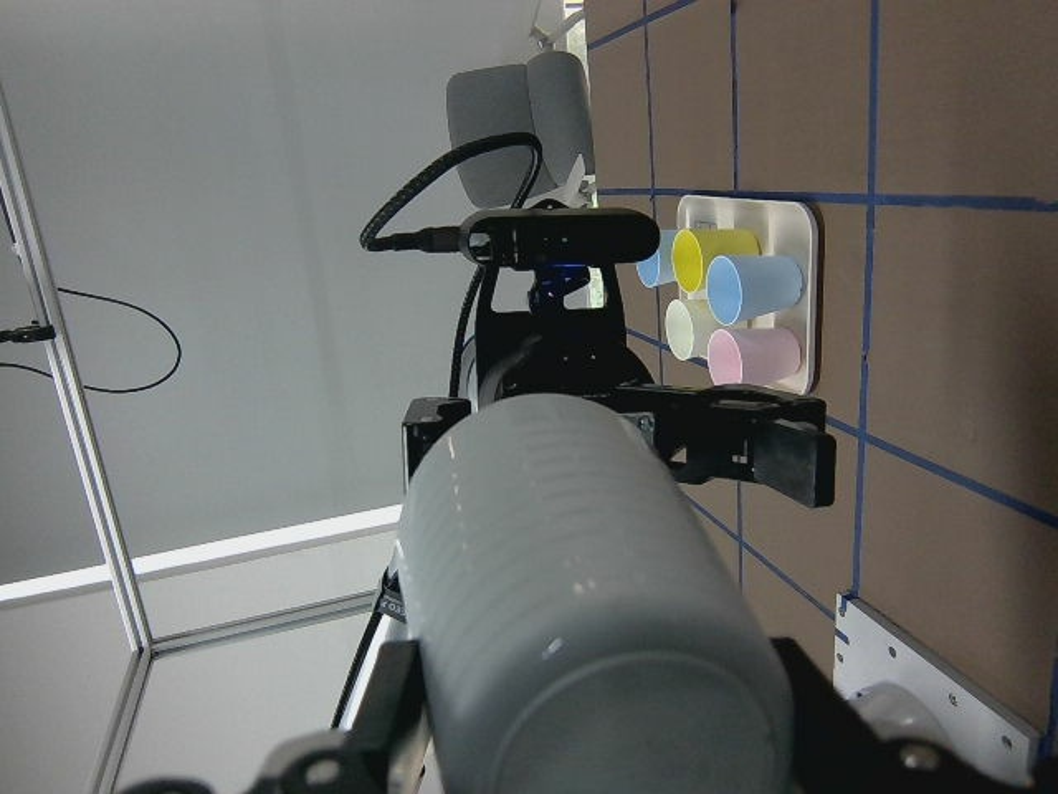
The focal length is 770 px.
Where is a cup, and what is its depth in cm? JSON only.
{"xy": [748, 288], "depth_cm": 82.1}
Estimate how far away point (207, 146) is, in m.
2.07
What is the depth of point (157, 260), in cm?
212.8
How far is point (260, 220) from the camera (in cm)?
214.8
